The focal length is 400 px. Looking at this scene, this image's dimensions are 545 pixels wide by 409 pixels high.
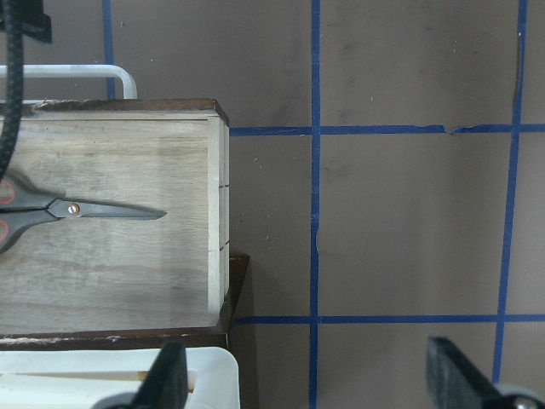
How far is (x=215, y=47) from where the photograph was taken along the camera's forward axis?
463 mm

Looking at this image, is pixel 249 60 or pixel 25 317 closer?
pixel 25 317

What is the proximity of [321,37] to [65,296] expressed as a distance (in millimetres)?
388

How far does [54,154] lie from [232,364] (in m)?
0.254

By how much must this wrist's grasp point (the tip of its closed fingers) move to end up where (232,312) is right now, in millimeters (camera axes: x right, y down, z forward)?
(-46, 30, 165)

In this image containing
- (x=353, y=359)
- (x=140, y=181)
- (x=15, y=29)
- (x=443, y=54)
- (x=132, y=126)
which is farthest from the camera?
(x=353, y=359)

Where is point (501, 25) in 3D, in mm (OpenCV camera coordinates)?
(264, -208, 454)

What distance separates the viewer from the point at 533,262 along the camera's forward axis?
1.617ft

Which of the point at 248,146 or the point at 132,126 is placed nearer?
the point at 132,126

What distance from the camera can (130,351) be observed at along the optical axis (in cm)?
28.4

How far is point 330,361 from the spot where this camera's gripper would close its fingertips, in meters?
0.388

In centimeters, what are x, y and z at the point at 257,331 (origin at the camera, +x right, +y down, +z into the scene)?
(-2.1, 16.2, 51.1)

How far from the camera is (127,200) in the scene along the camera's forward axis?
1.207 ft

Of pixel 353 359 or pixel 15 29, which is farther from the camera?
pixel 353 359

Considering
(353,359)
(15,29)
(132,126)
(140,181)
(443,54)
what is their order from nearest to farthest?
(15,29) → (132,126) → (140,181) → (443,54) → (353,359)

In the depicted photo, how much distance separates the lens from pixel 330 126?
1.554 feet

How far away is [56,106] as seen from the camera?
298 mm

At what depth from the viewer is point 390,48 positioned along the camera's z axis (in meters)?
0.460

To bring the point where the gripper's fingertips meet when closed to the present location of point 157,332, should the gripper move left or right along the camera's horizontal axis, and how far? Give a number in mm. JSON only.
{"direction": "left", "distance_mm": 99}

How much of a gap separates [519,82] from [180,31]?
40.2 centimetres

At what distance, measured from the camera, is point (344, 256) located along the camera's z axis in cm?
49.6

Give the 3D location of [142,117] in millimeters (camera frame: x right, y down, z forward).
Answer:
(-105, -71, 318)

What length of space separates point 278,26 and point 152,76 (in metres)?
0.159

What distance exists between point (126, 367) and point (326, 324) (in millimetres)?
298

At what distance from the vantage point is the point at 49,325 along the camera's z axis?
1.232ft

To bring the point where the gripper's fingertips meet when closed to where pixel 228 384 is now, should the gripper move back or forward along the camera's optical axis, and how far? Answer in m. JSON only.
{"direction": "forward", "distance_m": 0.100}

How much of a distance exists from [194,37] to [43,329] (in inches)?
13.80
